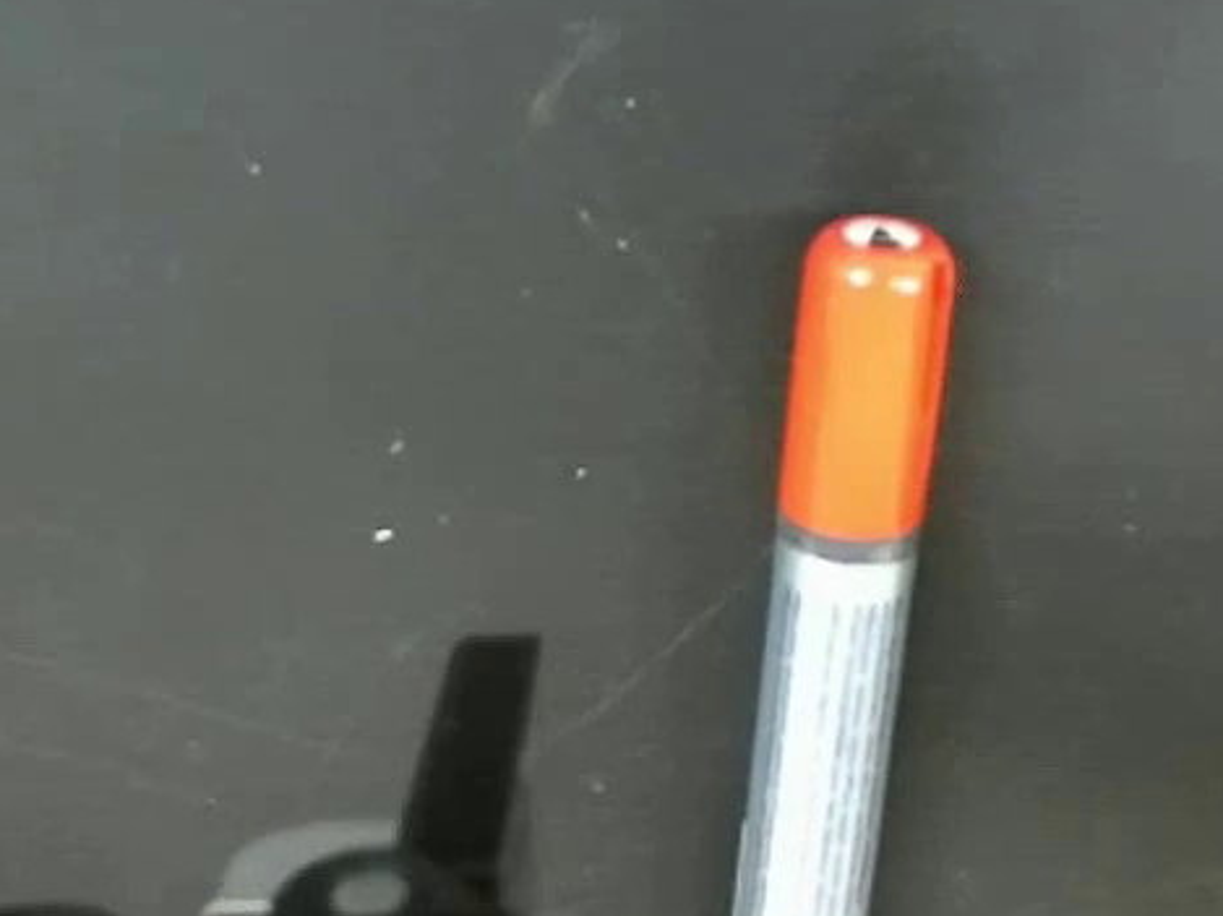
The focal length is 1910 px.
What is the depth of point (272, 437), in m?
0.249
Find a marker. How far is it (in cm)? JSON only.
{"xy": [882, 272], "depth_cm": 22.0}
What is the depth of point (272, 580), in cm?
25.9
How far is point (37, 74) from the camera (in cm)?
22.9
